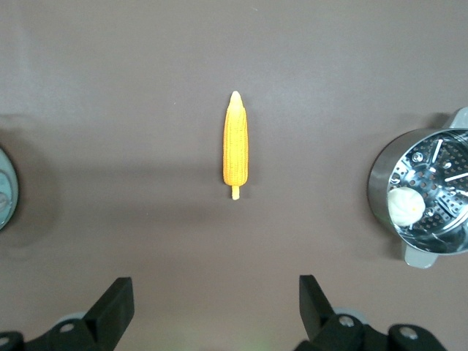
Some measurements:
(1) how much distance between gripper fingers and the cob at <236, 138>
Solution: Around 394 mm.
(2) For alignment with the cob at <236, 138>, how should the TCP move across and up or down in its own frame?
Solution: Right: 16 mm, up: 88 mm.
